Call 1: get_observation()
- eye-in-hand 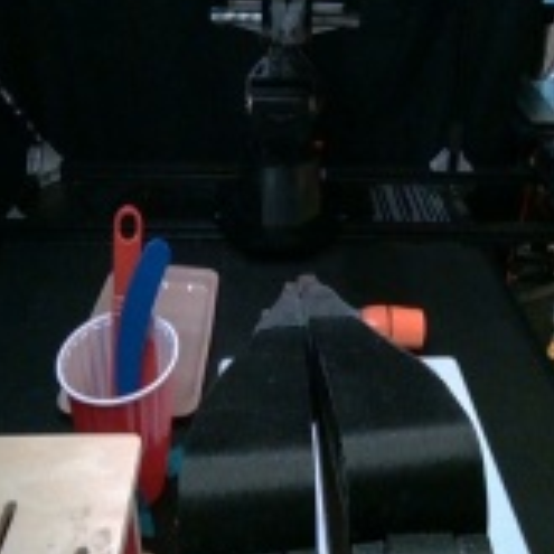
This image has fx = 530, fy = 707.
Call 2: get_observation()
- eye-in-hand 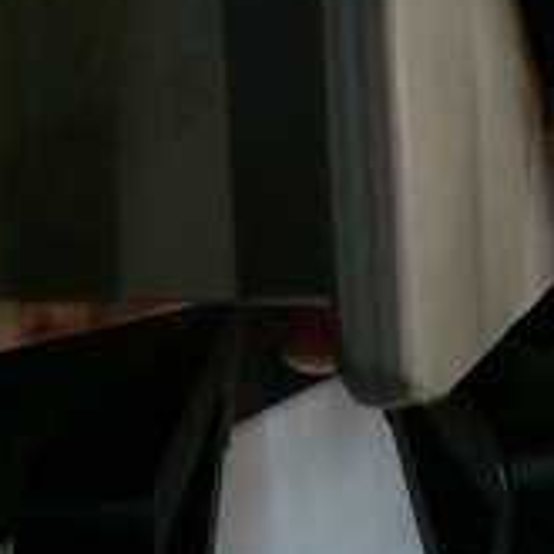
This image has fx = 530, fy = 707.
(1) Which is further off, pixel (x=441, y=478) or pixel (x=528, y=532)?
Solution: pixel (x=441, y=478)
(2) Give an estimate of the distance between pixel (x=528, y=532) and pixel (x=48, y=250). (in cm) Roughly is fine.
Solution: 8 cm
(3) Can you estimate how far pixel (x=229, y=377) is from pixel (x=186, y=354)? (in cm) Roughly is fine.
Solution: 3 cm
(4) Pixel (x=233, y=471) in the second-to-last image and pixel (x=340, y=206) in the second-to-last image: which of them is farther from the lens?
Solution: pixel (x=340, y=206) in the second-to-last image
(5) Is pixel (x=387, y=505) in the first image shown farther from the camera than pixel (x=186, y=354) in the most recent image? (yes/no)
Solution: no
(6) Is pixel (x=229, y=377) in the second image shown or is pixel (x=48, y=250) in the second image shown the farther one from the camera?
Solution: pixel (x=229, y=377) in the second image shown
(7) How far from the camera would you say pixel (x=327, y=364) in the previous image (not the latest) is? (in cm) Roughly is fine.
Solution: 10 cm
